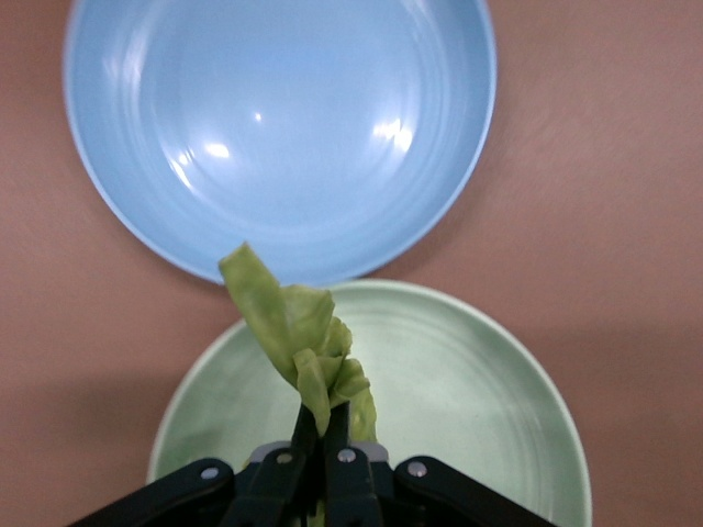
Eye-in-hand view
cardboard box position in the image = Cardboard box not visible
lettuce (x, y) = column 296, row 339
